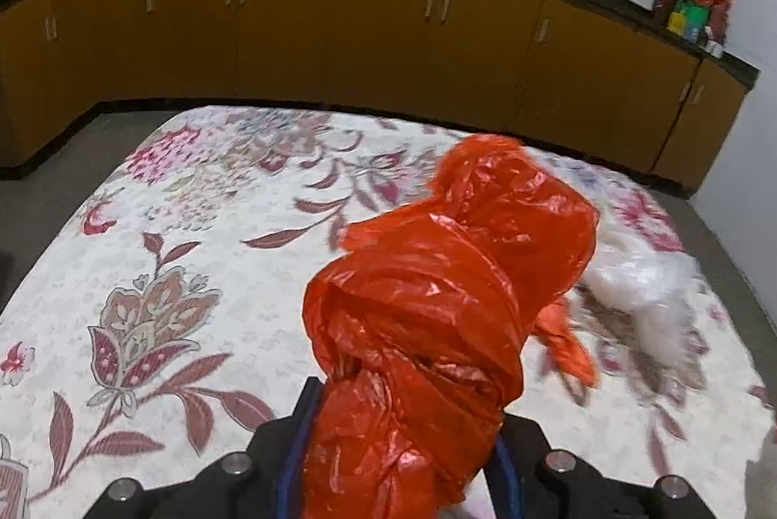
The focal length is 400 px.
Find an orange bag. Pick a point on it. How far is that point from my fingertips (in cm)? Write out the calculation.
Where the fingertips would meet: pixel (398, 394), depth: about 13.1 cm
Orange bag: pixel (418, 325), depth: about 8.8 cm
Forward = object depth - fingertip depth = 8.8 - 13.1 = -4.3 cm
Right of the fingertips: about 0.4 cm
Down from the fingertips: about -2.7 cm
Distance = sqrt(forward^2 + right^2 + down^2) = sqrt((-4.3)^2 + 0.4^2 + (-2.7)^2) = 5.1 cm
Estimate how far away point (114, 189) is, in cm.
24.9
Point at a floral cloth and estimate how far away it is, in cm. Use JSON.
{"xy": [150, 339], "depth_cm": 17.3}
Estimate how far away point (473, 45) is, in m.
1.270
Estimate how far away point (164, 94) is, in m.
1.361
